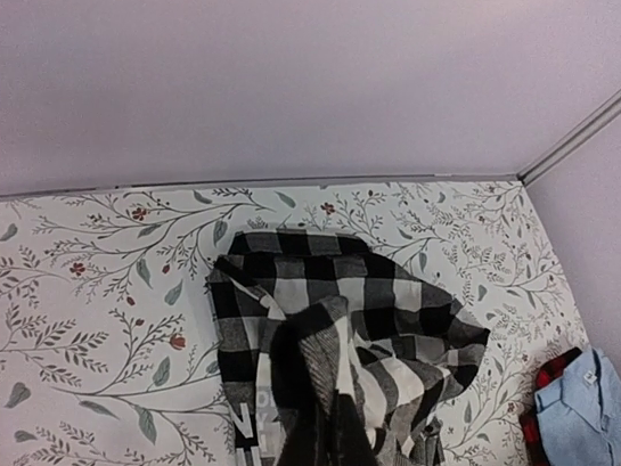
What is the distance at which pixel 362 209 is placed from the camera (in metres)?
0.532

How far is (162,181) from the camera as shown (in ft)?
1.441

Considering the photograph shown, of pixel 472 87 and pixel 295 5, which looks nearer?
pixel 295 5

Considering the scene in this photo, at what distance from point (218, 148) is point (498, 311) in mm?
470

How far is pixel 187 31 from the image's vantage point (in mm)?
265

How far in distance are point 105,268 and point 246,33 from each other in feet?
0.874

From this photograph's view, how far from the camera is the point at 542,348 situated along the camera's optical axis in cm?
55.6

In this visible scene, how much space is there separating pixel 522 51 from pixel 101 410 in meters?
0.600

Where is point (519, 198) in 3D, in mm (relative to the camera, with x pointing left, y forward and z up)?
(-426, 714, 66)

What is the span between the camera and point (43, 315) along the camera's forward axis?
31.6 centimetres

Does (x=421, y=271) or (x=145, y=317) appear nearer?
(x=145, y=317)

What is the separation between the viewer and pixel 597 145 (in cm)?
62.5

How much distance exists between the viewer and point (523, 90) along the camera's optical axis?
18.50 inches

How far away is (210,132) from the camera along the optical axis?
388 mm

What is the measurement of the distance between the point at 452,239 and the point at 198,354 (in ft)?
1.340

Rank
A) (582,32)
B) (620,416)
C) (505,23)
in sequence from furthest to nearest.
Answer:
(620,416), (582,32), (505,23)

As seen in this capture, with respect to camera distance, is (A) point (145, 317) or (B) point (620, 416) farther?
(B) point (620, 416)

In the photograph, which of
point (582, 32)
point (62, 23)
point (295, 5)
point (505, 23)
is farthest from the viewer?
point (582, 32)

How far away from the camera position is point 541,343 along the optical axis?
559 mm

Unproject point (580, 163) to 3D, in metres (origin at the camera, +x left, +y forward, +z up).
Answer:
(-0.563, 0.667, 0.139)

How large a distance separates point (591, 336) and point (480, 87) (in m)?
0.605

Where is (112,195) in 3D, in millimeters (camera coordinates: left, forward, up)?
(224, 399, 40)

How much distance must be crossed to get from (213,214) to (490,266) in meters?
0.438
